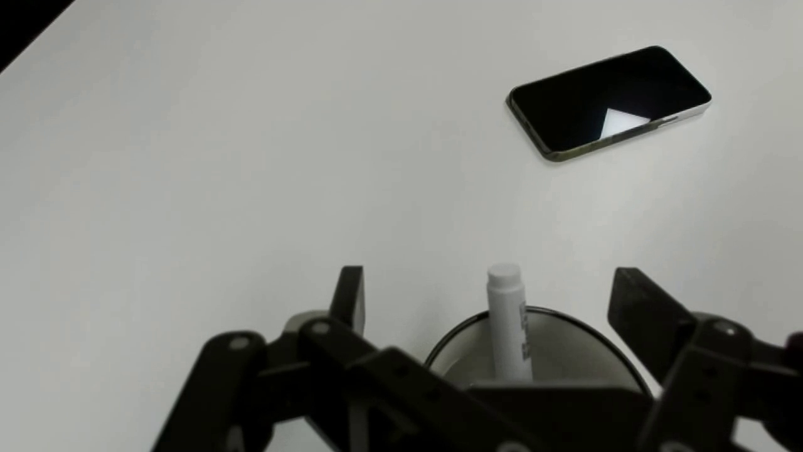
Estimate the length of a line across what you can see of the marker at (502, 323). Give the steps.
True size ≈ 1.4 cm
Opposite edges: (489, 325), (526, 321)
Size in the image = sqrt((526 - 489)^2 + (325 - 321)^2) = 37 px
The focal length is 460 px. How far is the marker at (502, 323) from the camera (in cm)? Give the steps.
Depth = focal length * true size / size in the image = 460 * 1.4 / 37 = 17.4 cm
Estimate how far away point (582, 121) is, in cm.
35.3
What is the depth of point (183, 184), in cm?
33.8
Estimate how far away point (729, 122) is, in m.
0.36
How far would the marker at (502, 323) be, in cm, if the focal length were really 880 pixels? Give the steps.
Depth = focal length * true size / size in the image = 880 * 1.4 / 37 = 33.3 cm
